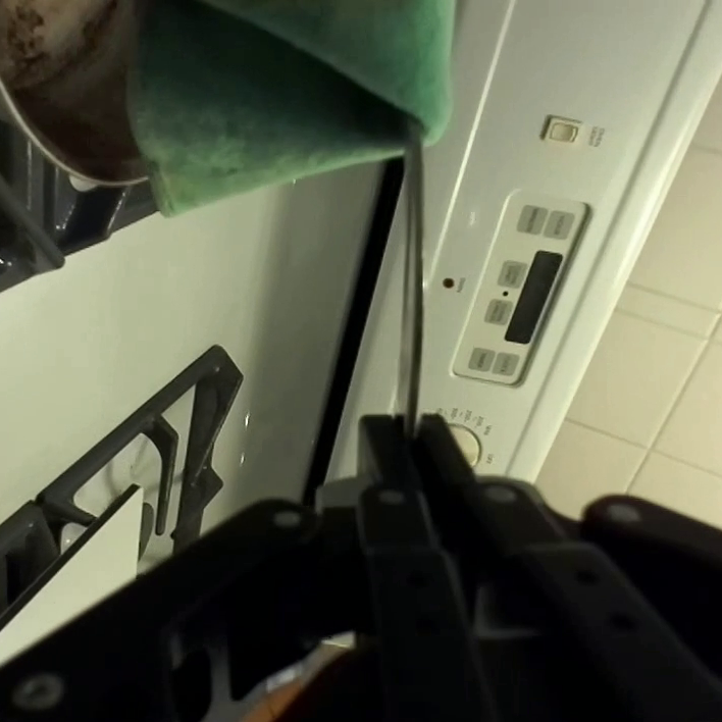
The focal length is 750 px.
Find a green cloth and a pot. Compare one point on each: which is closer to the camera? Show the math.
Green cloth: at (279, 85), depth ≈ 14.8 cm
Pot: at (30, 57), depth ≈ 24.2 cm
Depths: 14.8 < 24.2
Closer: green cloth
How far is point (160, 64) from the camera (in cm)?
14.7
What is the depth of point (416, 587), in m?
0.096
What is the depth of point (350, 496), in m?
0.140
